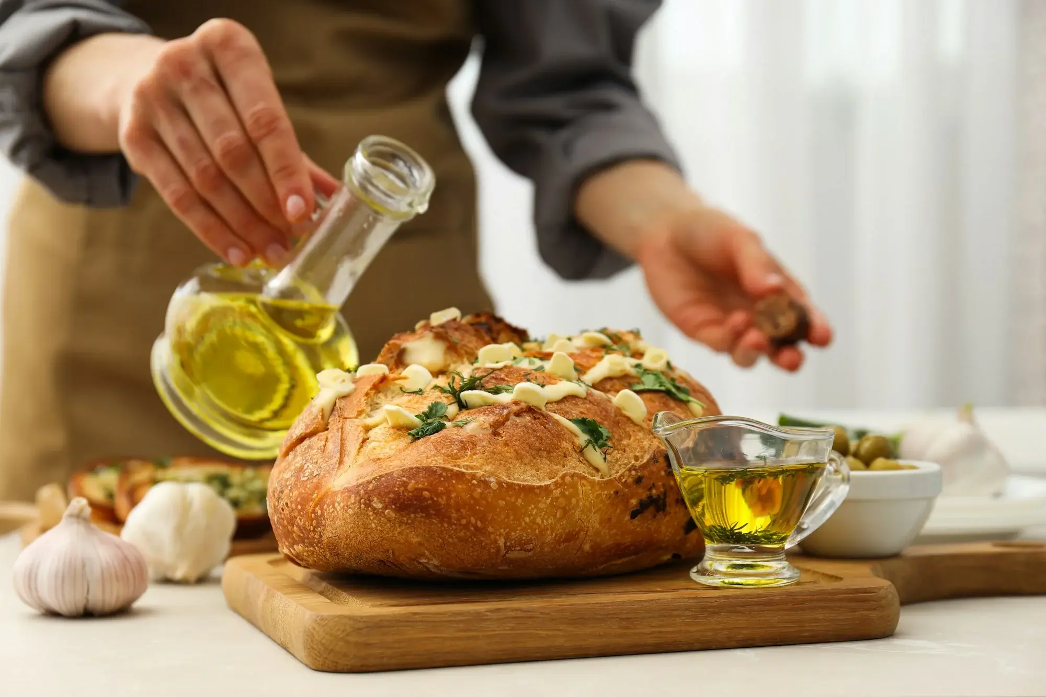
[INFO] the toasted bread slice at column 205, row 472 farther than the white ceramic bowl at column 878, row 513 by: 18.0 centimetres
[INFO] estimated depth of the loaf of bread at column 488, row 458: 83.3 centimetres
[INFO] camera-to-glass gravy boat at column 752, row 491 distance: 85.1 centimetres
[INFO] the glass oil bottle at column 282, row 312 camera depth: 99.4 centimetres
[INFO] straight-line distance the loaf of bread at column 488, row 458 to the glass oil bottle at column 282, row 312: 21.5 centimetres
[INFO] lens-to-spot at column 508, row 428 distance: 85.0 centimetres
